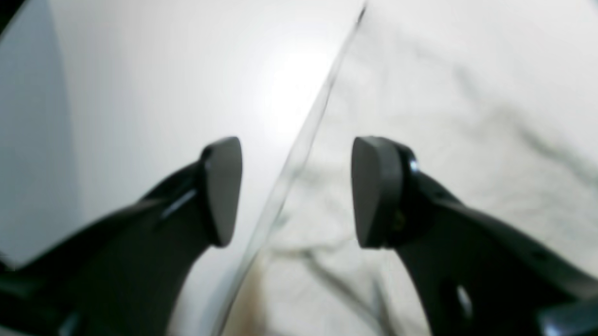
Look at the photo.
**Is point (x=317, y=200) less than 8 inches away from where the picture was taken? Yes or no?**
No

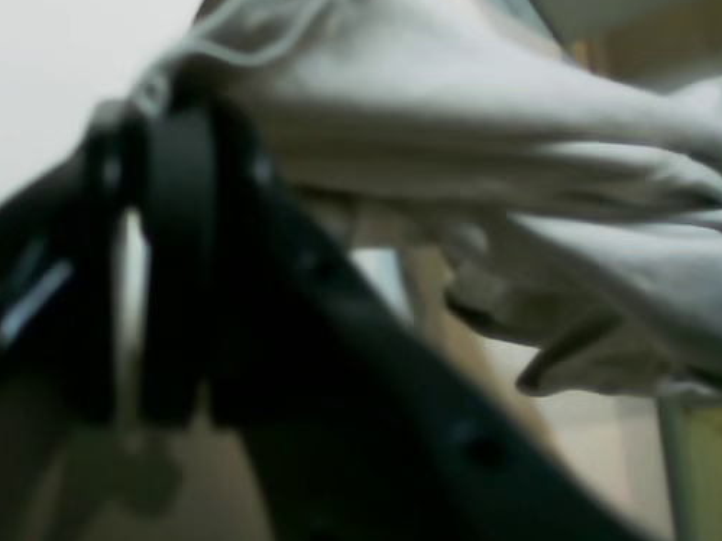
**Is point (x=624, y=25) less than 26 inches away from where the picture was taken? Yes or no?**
No

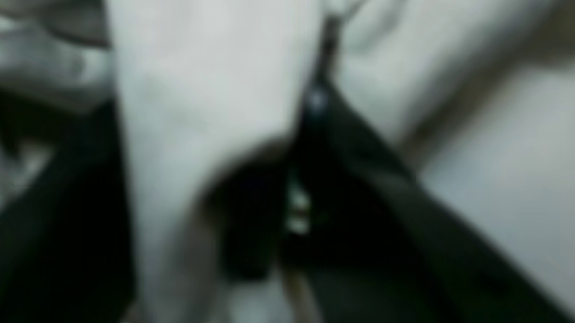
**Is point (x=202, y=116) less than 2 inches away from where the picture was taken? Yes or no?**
No

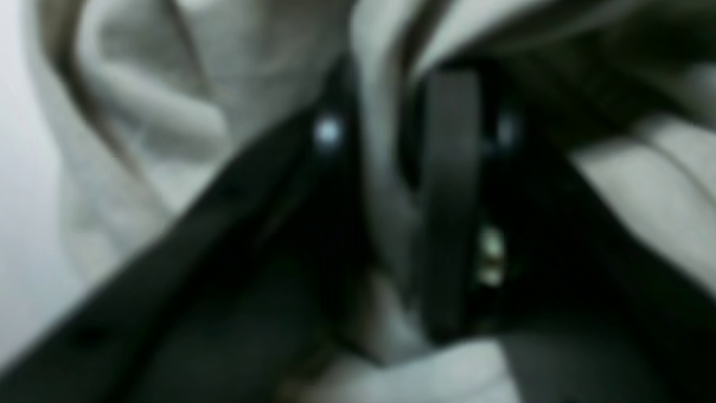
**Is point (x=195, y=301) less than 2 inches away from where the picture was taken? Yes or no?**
No

